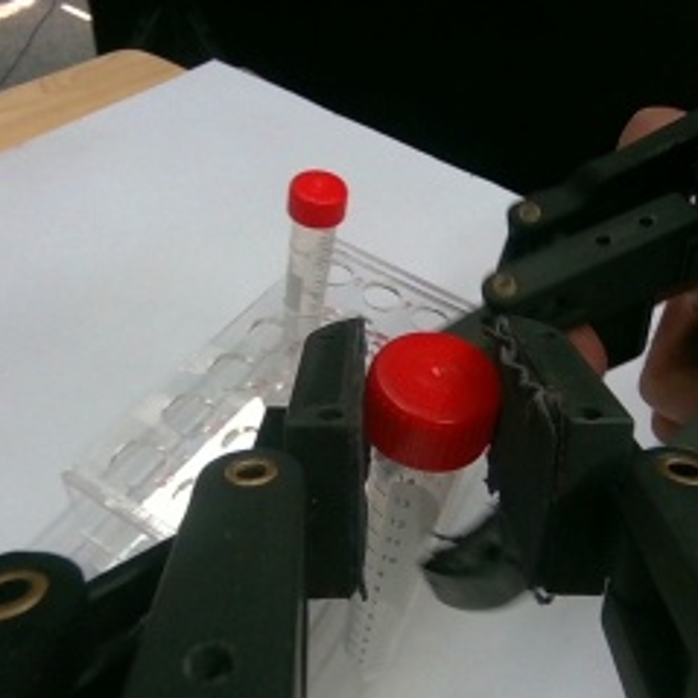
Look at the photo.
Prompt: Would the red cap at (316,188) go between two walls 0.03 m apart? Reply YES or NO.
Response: YES.

